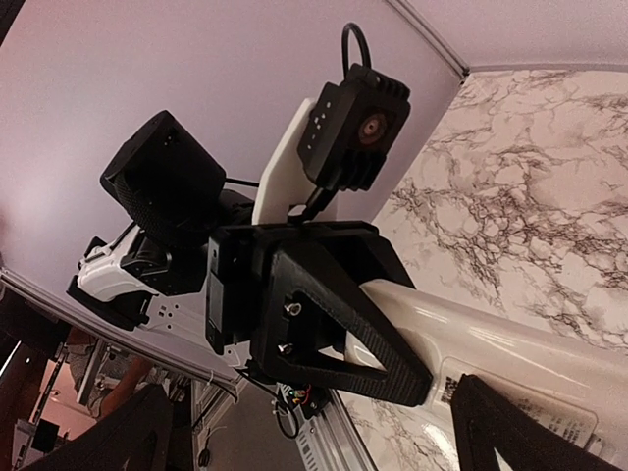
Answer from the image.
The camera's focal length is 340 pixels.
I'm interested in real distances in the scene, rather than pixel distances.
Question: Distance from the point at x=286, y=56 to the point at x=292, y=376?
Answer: 66.0 cm

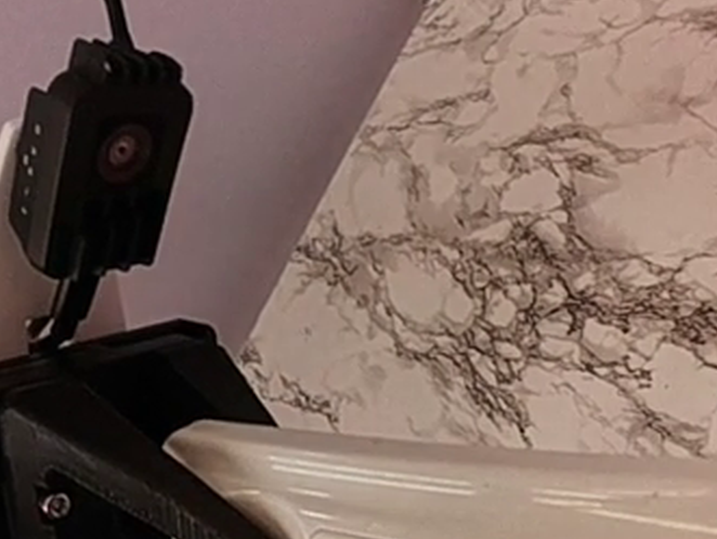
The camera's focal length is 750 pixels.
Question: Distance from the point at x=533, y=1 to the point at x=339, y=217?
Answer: 28.2 cm

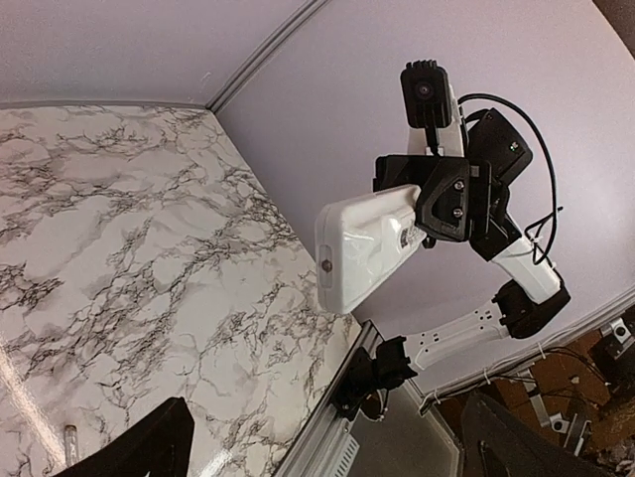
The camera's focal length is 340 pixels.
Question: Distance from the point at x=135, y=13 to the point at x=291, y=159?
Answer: 51.1 cm

